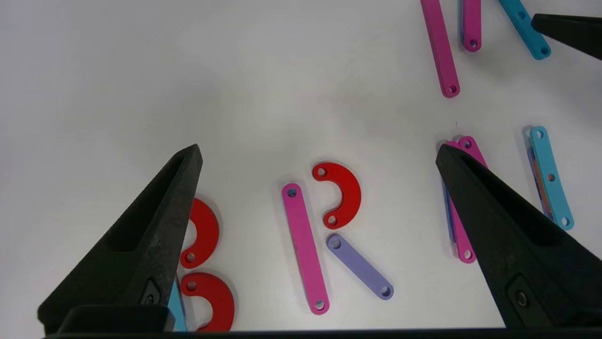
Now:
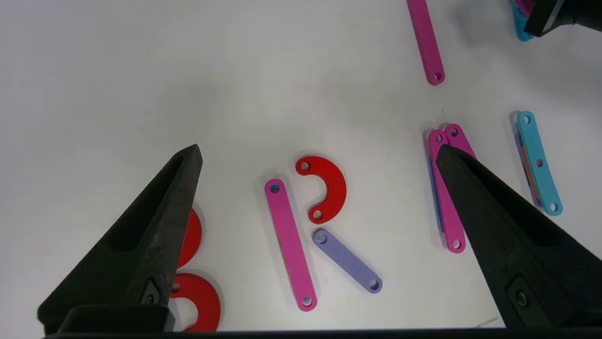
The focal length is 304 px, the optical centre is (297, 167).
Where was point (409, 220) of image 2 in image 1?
[421, 229]
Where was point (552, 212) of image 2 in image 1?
[563, 226]
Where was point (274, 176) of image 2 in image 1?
[291, 180]
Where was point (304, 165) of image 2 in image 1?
[321, 171]
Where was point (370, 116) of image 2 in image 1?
[386, 126]
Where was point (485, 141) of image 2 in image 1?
[498, 154]
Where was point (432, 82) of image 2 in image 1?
[447, 94]
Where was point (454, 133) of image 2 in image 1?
[468, 145]
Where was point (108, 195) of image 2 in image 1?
[131, 193]
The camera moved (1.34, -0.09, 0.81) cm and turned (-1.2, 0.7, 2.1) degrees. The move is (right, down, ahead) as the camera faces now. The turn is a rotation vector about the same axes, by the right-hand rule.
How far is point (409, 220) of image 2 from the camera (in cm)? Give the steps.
Match in image 1: (421, 229)
Lens distortion: small
With the camera's turn undone = (421, 229) rotated by (1.2, -0.7, -2.1) degrees = (418, 218)
Disparity in x = 418 − 409 = 9 px, too small to triangulate
Estimated depth ≈ 32.0 cm
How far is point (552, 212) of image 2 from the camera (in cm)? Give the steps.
Match in image 1: (563, 226)
Lens distortion: small
With the camera's turn undone = (563, 226) rotated by (1.2, -0.7, -2.1) degrees = (557, 209)
Disparity in x = 557 − 552 = 5 px, too small to triangulate
Estimated depth ≈ 33.1 cm
